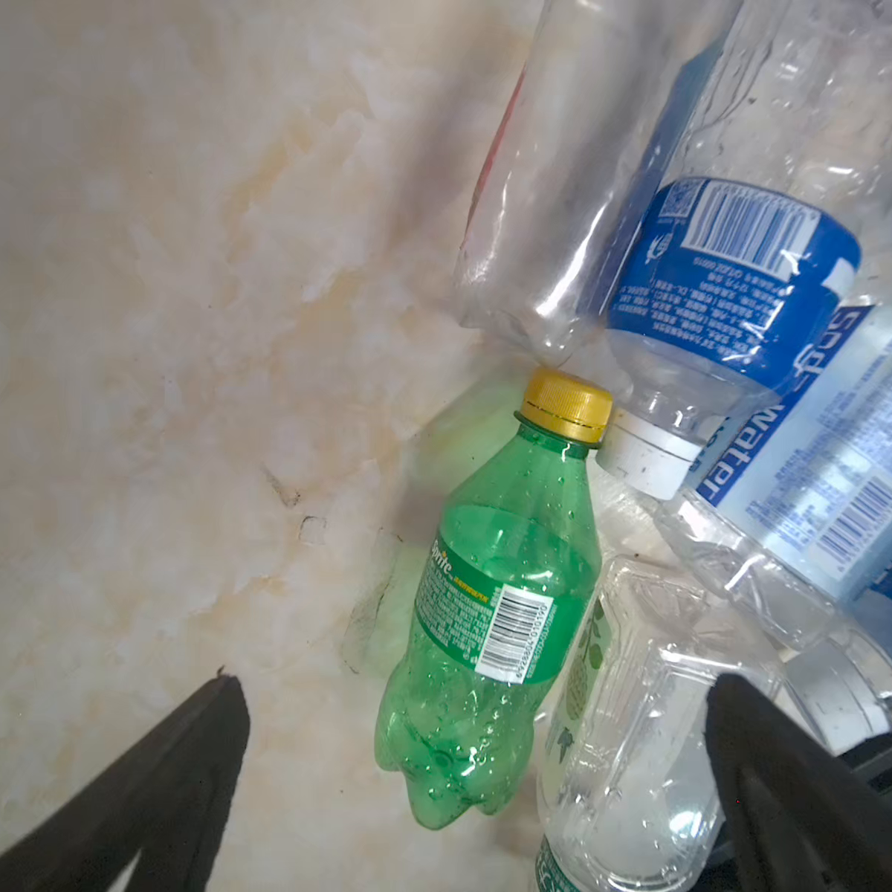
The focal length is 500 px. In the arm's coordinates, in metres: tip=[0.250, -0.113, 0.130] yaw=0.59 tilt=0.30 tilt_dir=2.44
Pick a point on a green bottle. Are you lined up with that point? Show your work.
Green bottle: pixel (514, 565)
Where the gripper would land: (483, 550)
Gap right in the picture ≈ 0.010 m
Gap up in the picture ≈ -0.003 m
Picture right, in the arm's axes = (cos(yaw), sin(yaw)) = (cos(0.59), sin(0.59)) = (0.831, 0.556)
Picture up, in the arm's axes = (-sin(yaw), cos(yaw)) = (-0.556, 0.831)
Move = gap right × picture right + gap up × picture up = 0.010 × (0.831, 0.556) + (-0.003) × (-0.556, 0.831) = (0.010, 0.003) m
New position = tip + move = (0.250, -0.113) + (0.010, 0.003) = (0.260, -0.110) m
Distance to move = √(0.010² + 0.003²) = 0.010 m
Lined up (within 0.02 m)? 0.010 < 0.02, so yes
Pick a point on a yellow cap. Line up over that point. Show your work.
Yellow cap: pixel (568, 406)
Where the gripper would land: (483, 550)
Gap right in the picture ≈ 0.028 m
Gap up in the picture ≈ 0.043 m
Picture right, in the arm's axes = (cos(yaw), sin(yaw)) = (cos(0.59), sin(0.59)) = (0.831, 0.556)
Picture up, in the arm's axes = (-sin(yaw), cos(yaw)) = (-0.556, 0.831)
Move = gap right × picture right + gap up × picture up = 0.028 × (0.831, 0.556) + 0.043 × (-0.556, 0.831) = (-0.001, 0.051) m
New position = tip + move = (0.250, -0.113) + (-0.001, 0.051) = (0.249, -0.062) m
Distance to move = √((-0.001)² + 0.051²) = 0.051 m
Lined up already (within 0.02 m)? 0.051 ≥ 0.02, so no
